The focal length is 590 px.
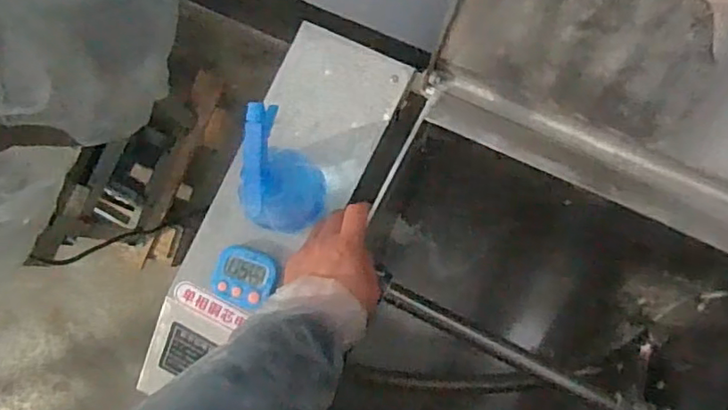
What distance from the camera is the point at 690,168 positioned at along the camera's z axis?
627 mm

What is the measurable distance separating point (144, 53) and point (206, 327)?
44.9 centimetres

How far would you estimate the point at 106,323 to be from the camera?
159.9cm

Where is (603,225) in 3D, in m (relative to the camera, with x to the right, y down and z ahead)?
(0.381, 0.036, 0.994)

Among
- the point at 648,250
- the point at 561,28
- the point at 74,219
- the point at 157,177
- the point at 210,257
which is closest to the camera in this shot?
the point at 561,28

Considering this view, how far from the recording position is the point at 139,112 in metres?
0.912

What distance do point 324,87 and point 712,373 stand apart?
0.613 meters

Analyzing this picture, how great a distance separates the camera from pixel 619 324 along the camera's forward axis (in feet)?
3.185

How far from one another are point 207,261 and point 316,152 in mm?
174

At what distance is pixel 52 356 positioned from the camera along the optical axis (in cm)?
158.5

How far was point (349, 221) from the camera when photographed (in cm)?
57.9

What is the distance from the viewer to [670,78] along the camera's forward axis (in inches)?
22.88

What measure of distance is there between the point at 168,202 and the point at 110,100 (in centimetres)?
62.7

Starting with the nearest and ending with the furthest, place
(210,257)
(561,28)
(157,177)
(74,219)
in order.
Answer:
1. (561,28)
2. (210,257)
3. (74,219)
4. (157,177)

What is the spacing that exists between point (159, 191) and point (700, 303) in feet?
3.800

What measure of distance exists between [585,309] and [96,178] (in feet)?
3.172

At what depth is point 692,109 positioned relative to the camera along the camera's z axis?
58.7 cm

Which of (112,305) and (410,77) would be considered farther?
(112,305)

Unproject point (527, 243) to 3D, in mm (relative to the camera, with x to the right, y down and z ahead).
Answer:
(277, 69, 1052)

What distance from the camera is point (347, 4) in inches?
48.12

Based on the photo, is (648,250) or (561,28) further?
(648,250)

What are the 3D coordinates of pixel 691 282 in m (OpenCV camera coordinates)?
(0.464, 0.114, 0.891)

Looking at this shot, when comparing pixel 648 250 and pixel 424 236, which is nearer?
pixel 648 250
